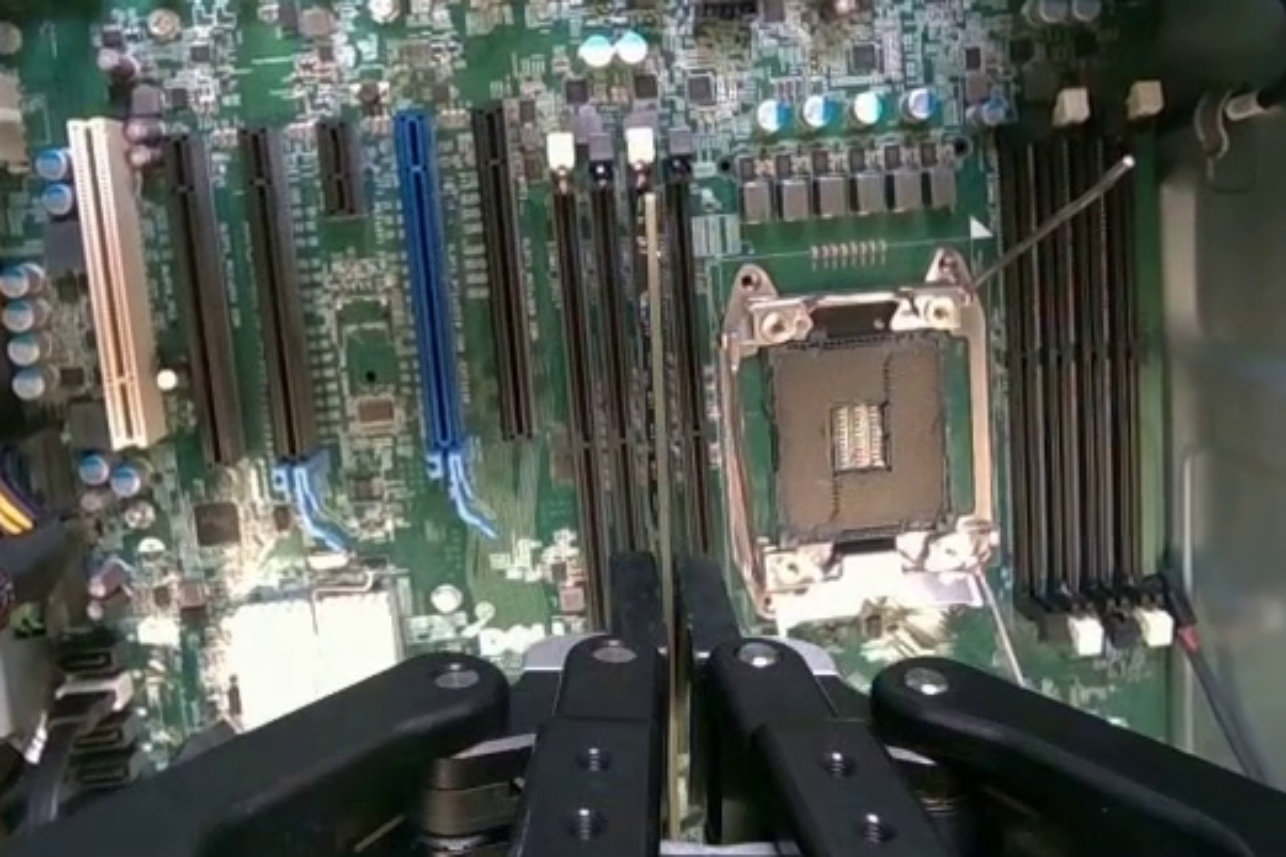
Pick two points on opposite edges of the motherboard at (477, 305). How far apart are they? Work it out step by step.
Actual span ≈ 32.0 cm
Opposite edges: (9, 326), (1153, 275)
Span in the image = sqrt((1153 - 9)^2 + (326 - 275)^2) = 1145 px
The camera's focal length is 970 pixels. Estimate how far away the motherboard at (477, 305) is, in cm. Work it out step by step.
Distance from the camera = focal length * actual span / span in the image = 970 * 32.0 / 1145 = 27.1 cm
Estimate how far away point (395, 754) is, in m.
0.091
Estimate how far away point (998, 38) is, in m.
0.270
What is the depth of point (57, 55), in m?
0.259
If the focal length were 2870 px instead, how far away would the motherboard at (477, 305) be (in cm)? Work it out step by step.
Distance from the camera = focal length * actual span / span in the image = 2870 * 32.0 / 1145 = 80.2 cm
